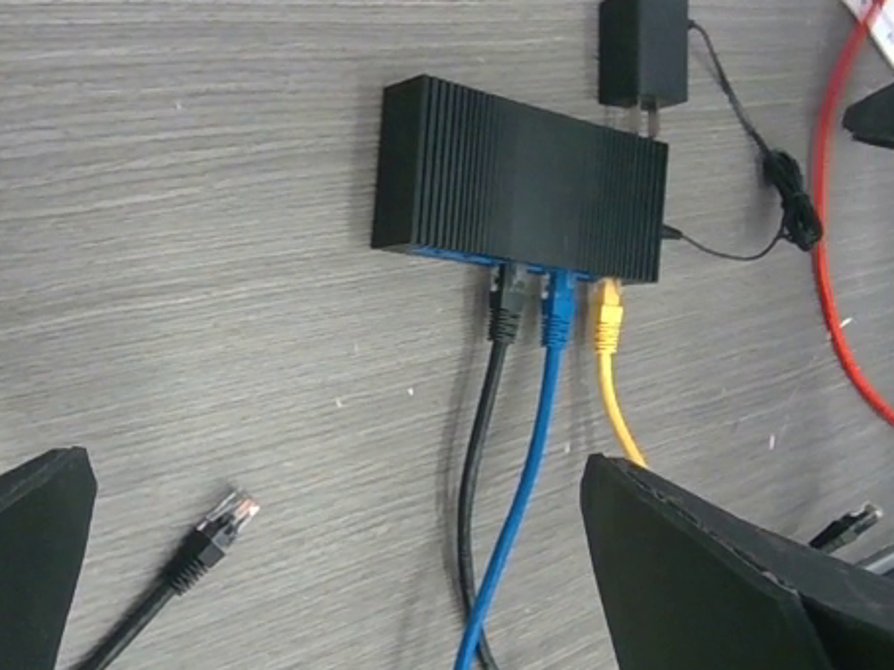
the ribbed black plastic switch box at pixel x=513, y=183 how wide
65 millimeters.
How far away from the viewer does the ribbed black plastic switch box at pixel x=513, y=183 sit?
346 millimeters.
